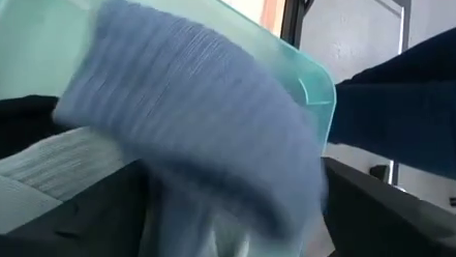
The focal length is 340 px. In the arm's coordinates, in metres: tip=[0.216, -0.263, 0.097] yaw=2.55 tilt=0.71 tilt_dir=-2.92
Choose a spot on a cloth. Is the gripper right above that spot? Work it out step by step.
Cloth: at (201, 114)
Going straight down, the gripper lands at: (237, 174)
Error right in the picture ≈ -0.023 m
Error up in the picture ≈ 0.016 m
Picture right, in the arm's axes = (cos(yaw), sin(yaw)) = (cos(2.55), sin(2.55)) = (-0.830, 0.558)
Picture up, in the arm's axes = (-sin(yaw), cos(yaw)) = (-0.558, -0.830)
Move = error right * picture right + error up * picture up = -0.023 * (-0.830, 0.558) + 0.016 * (-0.558, -0.830) = (0.010, -0.026) m
Goal = tip + move = (0.216, -0.263) + (0.010, -0.026) = (0.226, -0.289) m
Length of the move = sqrt(0.010^2 + (-0.026)^2) = 0.028 m
Lined up (within 0.02 m)? 0.028 >= 0.02, so no
